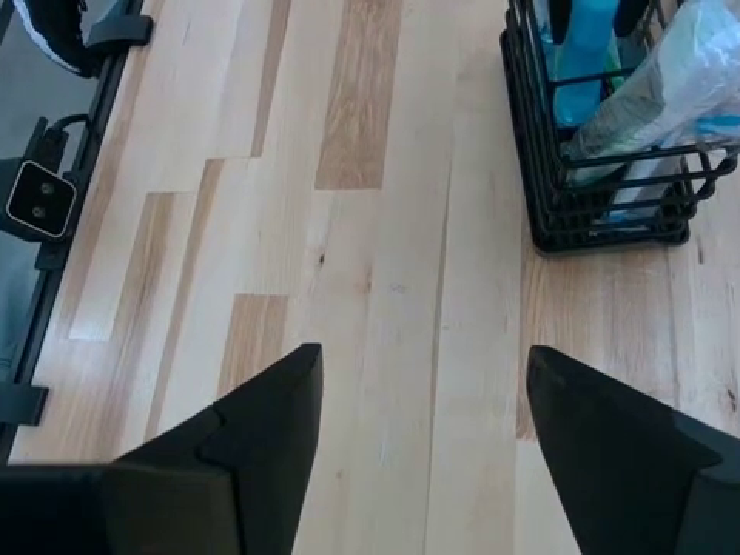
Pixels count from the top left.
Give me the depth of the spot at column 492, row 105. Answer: 32.3cm
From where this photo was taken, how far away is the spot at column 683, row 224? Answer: 25.5cm
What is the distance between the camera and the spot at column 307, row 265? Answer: 31.9cm
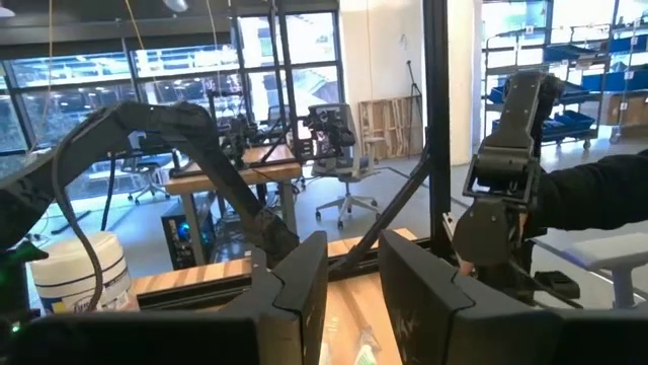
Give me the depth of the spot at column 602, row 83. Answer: 459.8cm
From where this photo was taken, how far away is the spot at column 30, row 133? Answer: 400.8cm
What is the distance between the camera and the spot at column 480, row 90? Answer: 473.7cm
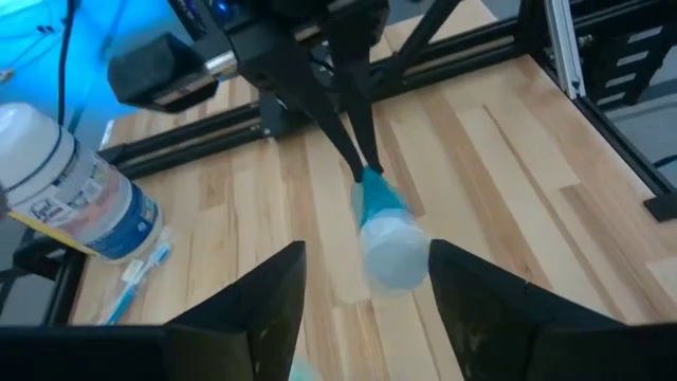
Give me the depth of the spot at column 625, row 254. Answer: 33.5cm
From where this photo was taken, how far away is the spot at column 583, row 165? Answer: 39.8cm
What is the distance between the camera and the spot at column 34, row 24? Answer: 343.4cm
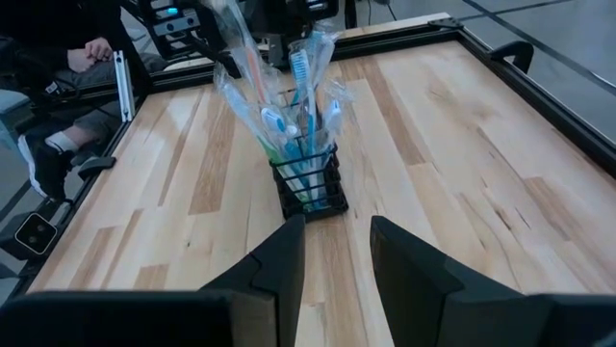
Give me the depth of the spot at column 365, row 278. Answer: 32.8cm
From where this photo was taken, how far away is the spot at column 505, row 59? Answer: 57.4cm
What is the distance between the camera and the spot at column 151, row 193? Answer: 47.8cm
